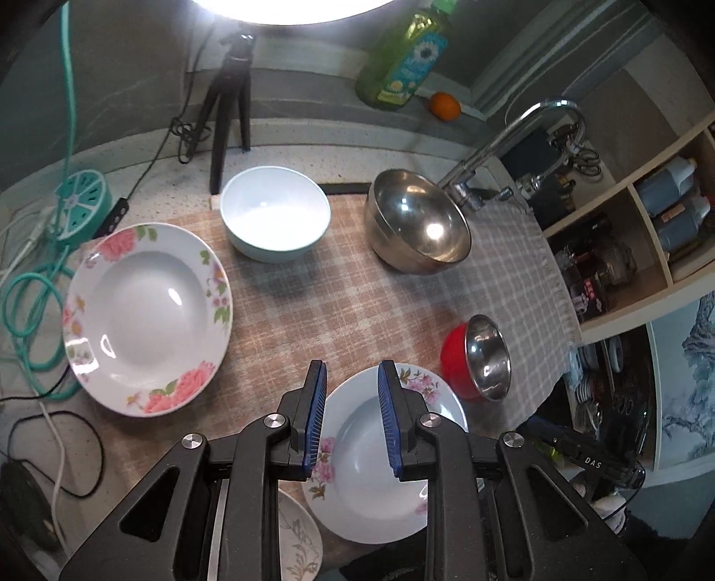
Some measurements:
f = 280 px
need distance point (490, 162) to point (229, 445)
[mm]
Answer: 857 millimeters.
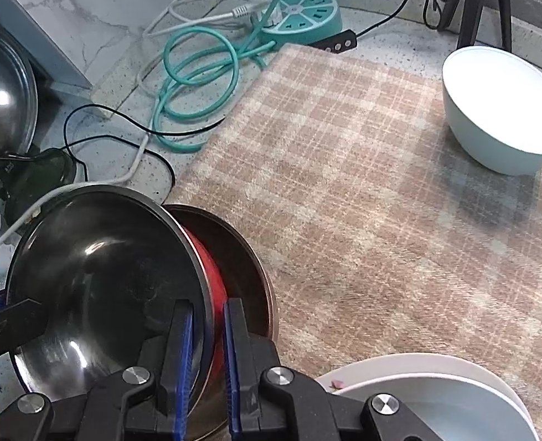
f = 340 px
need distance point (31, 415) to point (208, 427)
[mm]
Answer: 117 millimeters.
